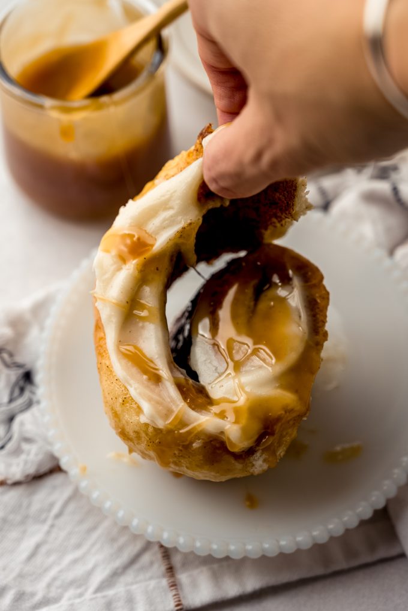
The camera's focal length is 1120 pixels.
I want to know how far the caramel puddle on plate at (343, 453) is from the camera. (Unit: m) 0.440m
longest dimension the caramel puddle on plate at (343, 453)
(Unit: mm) 16mm
